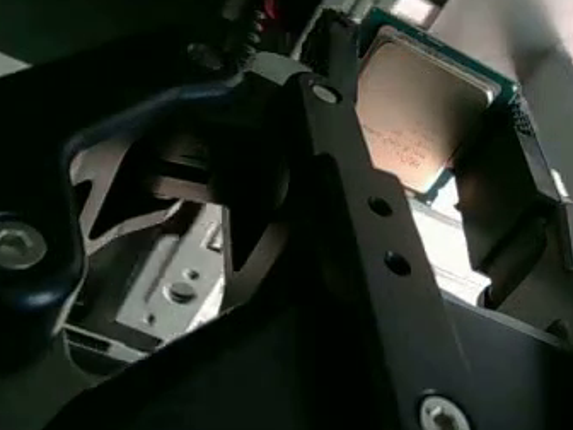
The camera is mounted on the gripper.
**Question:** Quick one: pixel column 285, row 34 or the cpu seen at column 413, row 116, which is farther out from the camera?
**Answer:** pixel column 285, row 34

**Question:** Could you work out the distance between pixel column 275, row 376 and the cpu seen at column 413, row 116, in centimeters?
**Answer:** 9.0

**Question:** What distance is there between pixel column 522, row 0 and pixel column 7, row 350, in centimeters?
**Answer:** 31.1

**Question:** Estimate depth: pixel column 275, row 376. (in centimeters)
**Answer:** 7.0

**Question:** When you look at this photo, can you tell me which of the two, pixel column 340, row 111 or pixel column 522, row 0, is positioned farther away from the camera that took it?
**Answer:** pixel column 522, row 0

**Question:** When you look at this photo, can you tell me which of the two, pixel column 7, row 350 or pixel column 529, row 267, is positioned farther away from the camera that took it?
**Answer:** pixel column 529, row 267

